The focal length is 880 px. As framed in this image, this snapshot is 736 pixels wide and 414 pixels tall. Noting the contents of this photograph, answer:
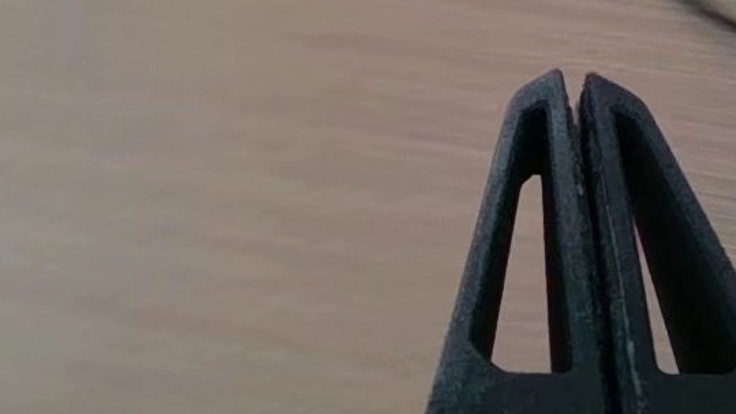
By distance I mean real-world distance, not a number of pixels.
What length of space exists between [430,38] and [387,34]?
0.015m

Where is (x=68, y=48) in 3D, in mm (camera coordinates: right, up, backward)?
(-97, 53, -304)

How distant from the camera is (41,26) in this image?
1.012 feet

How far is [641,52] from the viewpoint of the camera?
276 millimetres

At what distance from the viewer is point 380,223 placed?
268 millimetres

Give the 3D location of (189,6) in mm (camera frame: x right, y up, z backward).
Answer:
(-59, 68, -303)

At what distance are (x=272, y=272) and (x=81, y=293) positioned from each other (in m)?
0.056

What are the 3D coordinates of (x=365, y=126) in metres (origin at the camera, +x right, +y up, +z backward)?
(0.000, 0.026, -0.279)

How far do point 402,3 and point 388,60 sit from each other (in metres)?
0.022

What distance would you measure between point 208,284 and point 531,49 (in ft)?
0.404

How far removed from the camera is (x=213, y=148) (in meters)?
0.284

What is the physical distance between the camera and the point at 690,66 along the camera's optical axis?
0.272m

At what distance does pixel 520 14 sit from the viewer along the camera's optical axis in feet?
0.937

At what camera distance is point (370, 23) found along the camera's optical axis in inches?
11.49

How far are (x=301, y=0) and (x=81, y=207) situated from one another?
0.311 ft

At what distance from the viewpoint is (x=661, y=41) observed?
0.906ft

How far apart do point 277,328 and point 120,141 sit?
3.17 inches

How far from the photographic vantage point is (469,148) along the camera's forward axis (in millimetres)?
272
